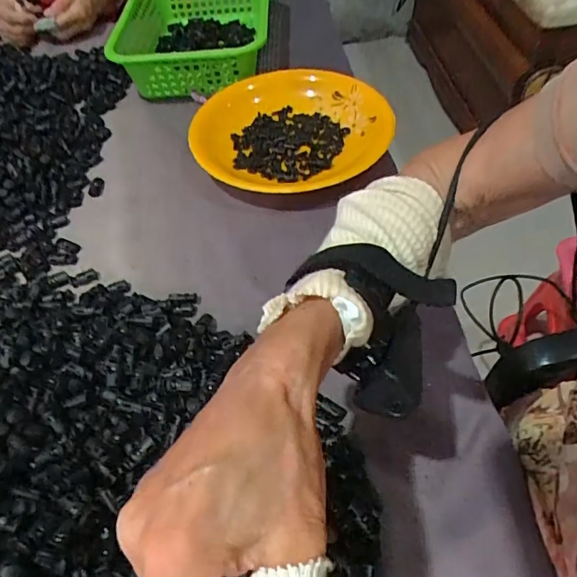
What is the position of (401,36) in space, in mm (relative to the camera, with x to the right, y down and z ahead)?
(452, -1008, 1927)

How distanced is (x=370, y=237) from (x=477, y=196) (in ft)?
0.250

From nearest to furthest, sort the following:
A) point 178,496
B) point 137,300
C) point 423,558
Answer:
1. point 178,496
2. point 423,558
3. point 137,300

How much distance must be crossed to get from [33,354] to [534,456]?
0.419 m

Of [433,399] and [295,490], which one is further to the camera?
[433,399]

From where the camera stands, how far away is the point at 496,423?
0.386m

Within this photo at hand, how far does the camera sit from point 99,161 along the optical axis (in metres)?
0.627

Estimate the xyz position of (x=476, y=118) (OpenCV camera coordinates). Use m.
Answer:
(0.609, -0.551, 1.561)

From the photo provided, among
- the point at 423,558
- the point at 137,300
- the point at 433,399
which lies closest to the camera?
the point at 423,558

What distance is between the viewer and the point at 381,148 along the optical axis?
57.0cm

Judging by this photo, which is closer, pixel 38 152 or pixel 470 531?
pixel 470 531

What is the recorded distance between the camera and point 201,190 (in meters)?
0.575

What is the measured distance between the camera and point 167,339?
422 millimetres

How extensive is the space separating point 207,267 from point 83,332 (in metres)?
0.140

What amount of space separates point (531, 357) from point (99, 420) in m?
0.400

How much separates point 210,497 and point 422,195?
219mm

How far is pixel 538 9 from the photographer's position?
910 millimetres

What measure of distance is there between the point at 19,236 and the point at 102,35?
0.448 m

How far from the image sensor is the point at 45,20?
791 millimetres

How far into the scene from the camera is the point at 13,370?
0.403 metres

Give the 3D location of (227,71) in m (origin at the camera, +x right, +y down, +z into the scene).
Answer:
(-0.084, -0.300, 0.666)

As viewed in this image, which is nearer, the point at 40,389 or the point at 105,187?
the point at 40,389

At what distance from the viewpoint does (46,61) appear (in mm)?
734
